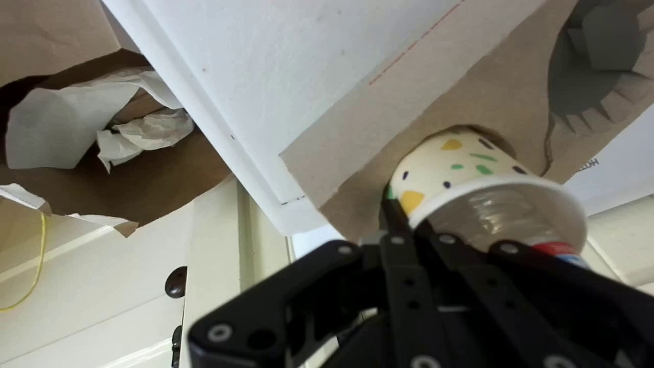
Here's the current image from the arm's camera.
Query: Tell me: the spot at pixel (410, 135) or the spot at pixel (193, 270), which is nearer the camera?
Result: the spot at pixel (410, 135)
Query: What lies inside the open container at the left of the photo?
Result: Crumpled white paper
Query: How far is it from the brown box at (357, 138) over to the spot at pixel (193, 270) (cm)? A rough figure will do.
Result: ~44 cm
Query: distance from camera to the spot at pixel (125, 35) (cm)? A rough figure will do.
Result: ~35 cm
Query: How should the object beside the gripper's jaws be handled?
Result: It should be gripped gently so that its thin walls are not crushed.
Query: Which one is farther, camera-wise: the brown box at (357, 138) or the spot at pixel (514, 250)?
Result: the brown box at (357, 138)
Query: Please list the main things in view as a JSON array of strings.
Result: ["spotted cup", "black gripper", "brown paper container", "crumpled white paper", "yellow string", "dark round knob"]
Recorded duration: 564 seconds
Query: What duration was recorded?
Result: The recorded duration was 564 seconds.
